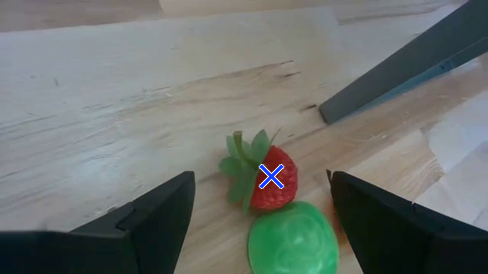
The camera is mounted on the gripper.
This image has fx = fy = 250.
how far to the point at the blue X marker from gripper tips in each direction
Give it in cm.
0.2 cm to the right / 0.0 cm up / 0.5 cm forward.
